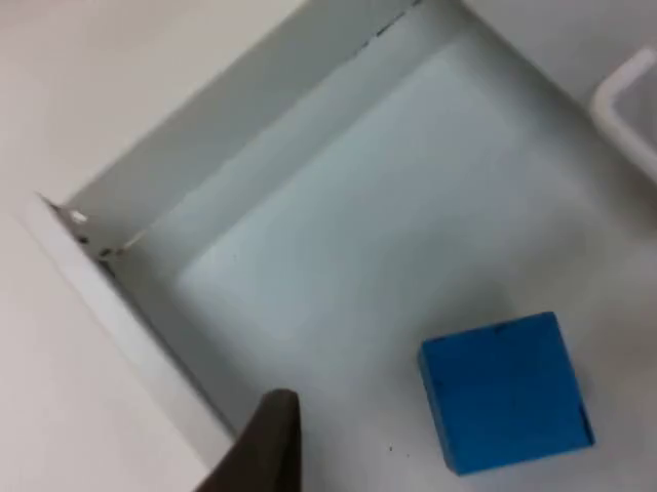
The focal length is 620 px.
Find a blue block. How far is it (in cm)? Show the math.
Location: (503, 392)
Endpoints: (488, 326), (520, 460)
Size in the image = sqrt((520 - 488)**2 + (460 - 326)**2) = 138 px
True size ~ 4.7 cm
Distance = focal length * true size / size in the image = 620 * 4.7 / 138 = 21.1 cm
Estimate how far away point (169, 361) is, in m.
0.23
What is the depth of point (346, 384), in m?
0.29
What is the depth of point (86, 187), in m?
0.25
